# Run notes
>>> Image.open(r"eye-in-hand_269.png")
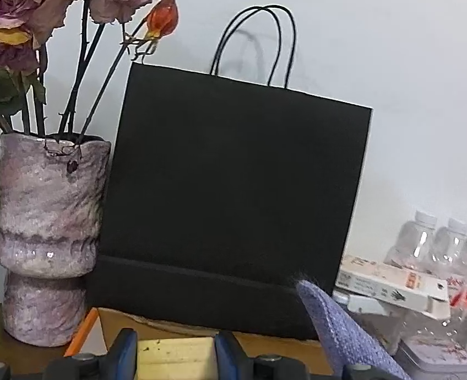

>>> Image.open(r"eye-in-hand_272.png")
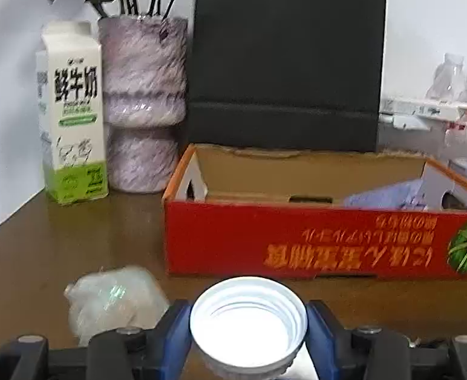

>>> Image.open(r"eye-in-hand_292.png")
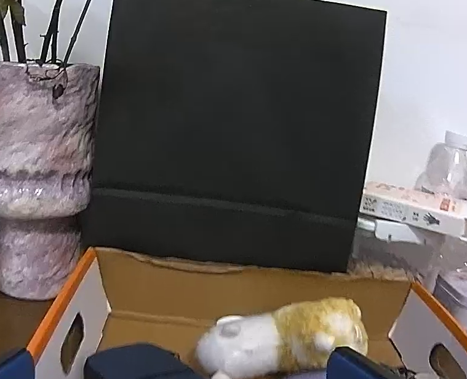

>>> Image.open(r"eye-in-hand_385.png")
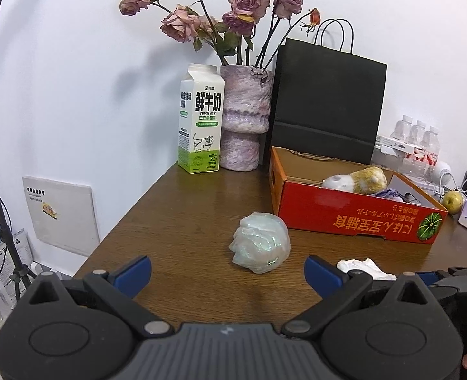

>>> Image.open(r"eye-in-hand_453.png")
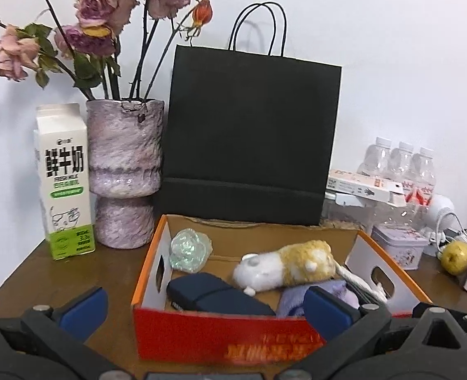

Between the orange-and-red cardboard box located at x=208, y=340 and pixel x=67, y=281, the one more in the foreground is the orange-and-red cardboard box located at x=208, y=340.
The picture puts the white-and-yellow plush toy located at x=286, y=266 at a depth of 15.0 inches.
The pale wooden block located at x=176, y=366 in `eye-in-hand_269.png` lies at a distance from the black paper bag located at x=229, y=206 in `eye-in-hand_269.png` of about 11.1 inches.
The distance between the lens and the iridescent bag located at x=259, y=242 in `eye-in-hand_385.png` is 8.6 inches.
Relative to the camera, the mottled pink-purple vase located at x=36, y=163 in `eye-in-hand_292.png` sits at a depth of 15.0 inches.
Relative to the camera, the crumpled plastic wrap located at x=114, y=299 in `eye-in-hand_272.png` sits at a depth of 10.0 inches.
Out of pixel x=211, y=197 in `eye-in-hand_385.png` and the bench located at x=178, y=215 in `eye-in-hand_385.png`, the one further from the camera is pixel x=211, y=197 in `eye-in-hand_385.png`.
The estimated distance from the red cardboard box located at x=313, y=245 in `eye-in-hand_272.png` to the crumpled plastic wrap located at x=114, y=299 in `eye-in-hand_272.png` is 7.3 inches.
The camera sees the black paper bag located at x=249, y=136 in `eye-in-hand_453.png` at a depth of 17.5 inches.
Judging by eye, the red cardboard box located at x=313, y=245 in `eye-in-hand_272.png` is 14.8 inches from the camera.
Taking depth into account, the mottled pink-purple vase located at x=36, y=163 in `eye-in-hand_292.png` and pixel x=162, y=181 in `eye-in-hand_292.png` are 4.5 inches apart.
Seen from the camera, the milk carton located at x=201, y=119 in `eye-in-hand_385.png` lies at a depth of 18.3 inches.
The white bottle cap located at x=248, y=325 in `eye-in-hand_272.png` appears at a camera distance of 5.2 inches.
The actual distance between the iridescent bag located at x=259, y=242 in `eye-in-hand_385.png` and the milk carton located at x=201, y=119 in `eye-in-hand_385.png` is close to 12.8 inches.
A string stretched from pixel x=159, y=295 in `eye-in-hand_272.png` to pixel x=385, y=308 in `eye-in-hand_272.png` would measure 7.2 inches.
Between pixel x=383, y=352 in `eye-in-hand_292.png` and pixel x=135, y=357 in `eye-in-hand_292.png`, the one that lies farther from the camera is pixel x=383, y=352 in `eye-in-hand_292.png`.
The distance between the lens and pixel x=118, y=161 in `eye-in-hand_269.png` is 15.5 inches.
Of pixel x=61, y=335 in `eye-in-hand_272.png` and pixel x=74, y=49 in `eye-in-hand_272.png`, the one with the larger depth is pixel x=74, y=49 in `eye-in-hand_272.png`.
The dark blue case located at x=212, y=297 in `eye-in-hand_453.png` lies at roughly 12.6 inches from the camera.
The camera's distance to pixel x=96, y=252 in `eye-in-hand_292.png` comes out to 15.9 inches.
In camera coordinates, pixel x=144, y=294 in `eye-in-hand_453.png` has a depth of 10.4 inches.
